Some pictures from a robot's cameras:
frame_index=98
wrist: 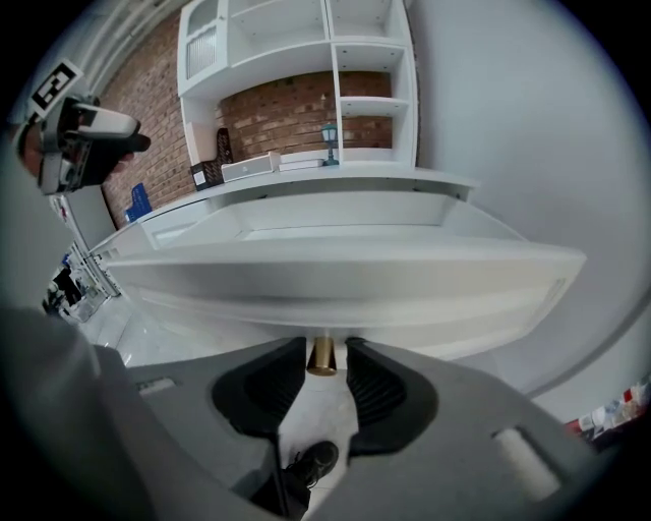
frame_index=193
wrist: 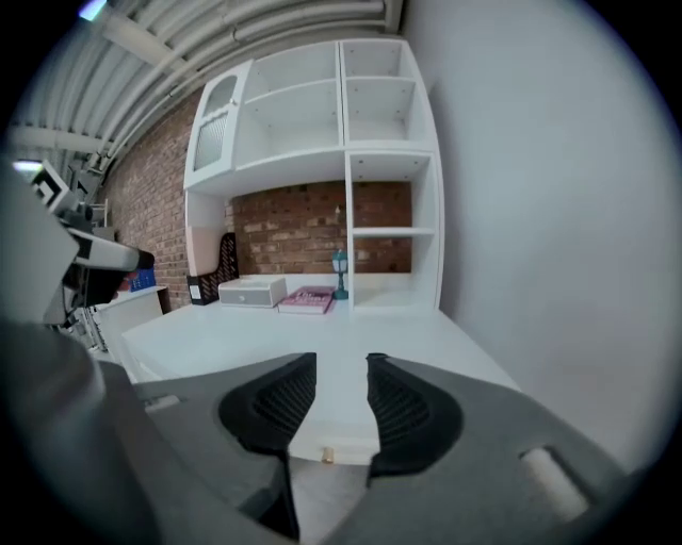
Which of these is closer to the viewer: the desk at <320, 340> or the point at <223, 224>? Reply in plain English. It looks like the desk at <320, 340> is nearer.
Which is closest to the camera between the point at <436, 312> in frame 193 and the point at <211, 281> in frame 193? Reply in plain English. Should be the point at <436, 312> in frame 193.
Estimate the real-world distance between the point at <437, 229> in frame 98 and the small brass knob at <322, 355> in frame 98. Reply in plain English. Somewhere around 36.1 cm.
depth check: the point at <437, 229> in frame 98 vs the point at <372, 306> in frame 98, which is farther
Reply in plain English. Looks like the point at <437, 229> in frame 98.
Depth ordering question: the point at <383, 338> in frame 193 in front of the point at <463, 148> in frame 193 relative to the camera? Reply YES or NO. YES
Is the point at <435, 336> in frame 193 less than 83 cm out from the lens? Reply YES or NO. YES
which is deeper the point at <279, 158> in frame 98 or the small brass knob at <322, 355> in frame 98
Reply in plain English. The point at <279, 158> in frame 98.
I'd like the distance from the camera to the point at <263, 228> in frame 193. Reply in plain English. Estimated at 80.6 cm.
